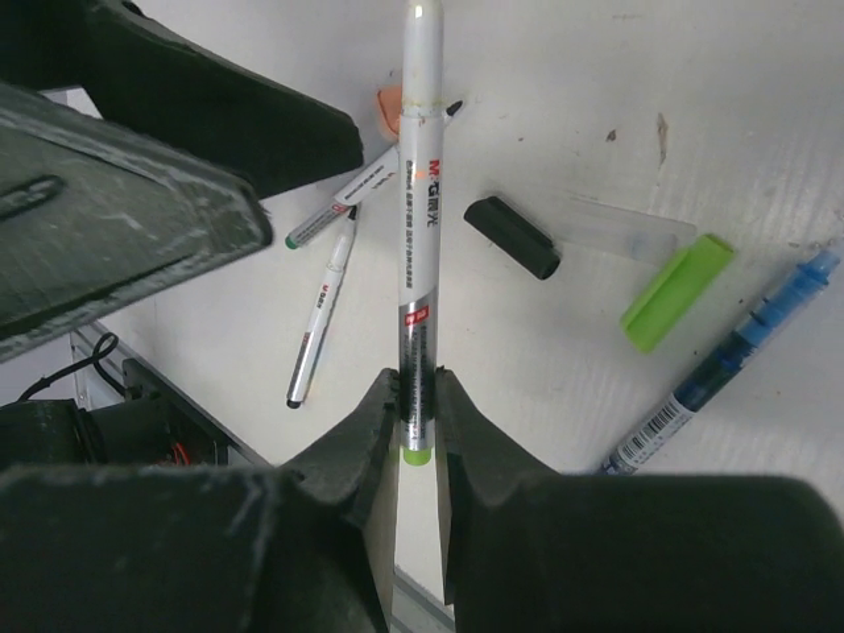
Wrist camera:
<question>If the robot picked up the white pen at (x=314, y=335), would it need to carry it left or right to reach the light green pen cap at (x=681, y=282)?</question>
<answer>right</answer>
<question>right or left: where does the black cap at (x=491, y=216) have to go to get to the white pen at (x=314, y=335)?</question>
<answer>left</answer>
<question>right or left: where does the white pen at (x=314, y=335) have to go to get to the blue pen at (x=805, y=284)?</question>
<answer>right</answer>
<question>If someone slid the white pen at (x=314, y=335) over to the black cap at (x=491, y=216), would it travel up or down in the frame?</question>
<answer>up</answer>
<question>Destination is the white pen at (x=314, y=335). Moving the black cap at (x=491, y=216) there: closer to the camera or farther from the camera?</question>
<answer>farther</answer>
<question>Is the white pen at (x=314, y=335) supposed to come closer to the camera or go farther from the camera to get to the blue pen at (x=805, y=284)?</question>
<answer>closer</answer>
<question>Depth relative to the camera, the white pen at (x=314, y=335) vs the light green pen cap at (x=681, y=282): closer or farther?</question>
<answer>farther</answer>
